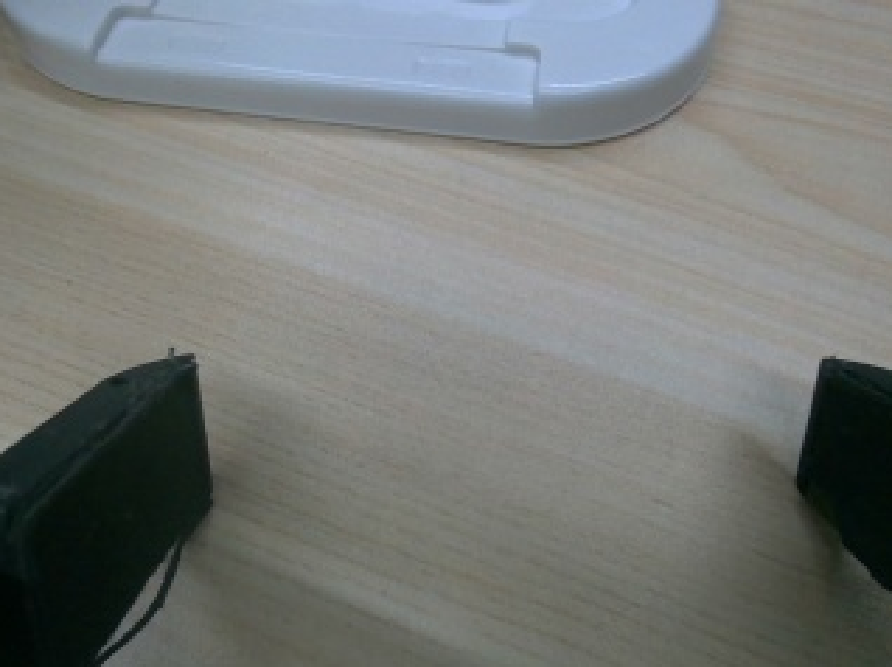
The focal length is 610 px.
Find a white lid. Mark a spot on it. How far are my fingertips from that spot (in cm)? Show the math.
Where the fingertips would meet: at (496, 371), depth ≈ 11.2 cm
White lid: at (517, 71), depth ≈ 12.5 cm
Forward = object depth - fingertip depth = 12.5 - 11.2 = 1.3 cm
Right of the fingertips ≈ 0.6 cm
Down from the fingertips ≈ -6.1 cm
Distance = √(forward² + right² + down²) = √(1.3² + 0.6² + (-6.1)²) = 6.3 cm
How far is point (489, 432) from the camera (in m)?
0.102
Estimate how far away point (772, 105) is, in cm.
13.5
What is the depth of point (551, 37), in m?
0.128
